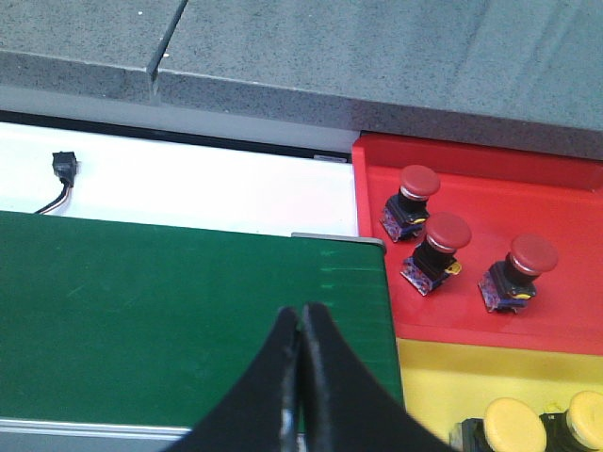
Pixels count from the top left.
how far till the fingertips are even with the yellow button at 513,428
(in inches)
5in
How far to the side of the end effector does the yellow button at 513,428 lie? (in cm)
right: 13cm
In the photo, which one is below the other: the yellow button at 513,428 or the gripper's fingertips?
the yellow button at 513,428
